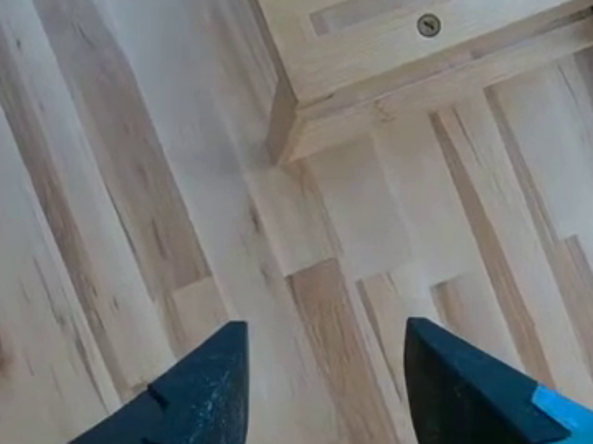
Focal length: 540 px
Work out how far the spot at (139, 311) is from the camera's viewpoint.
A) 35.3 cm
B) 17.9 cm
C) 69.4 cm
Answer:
A) 35.3 cm
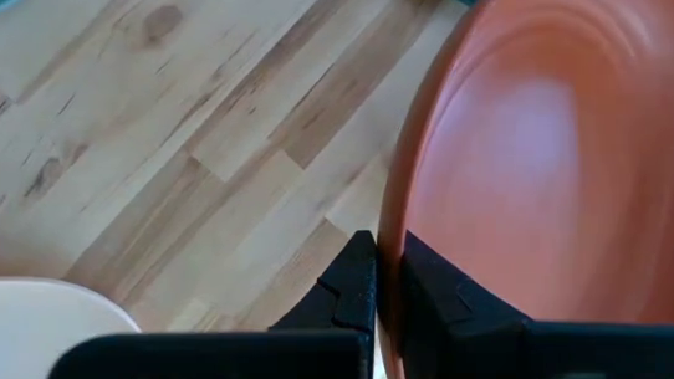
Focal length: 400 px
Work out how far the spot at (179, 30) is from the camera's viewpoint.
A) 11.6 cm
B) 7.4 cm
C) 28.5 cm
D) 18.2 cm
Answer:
C) 28.5 cm
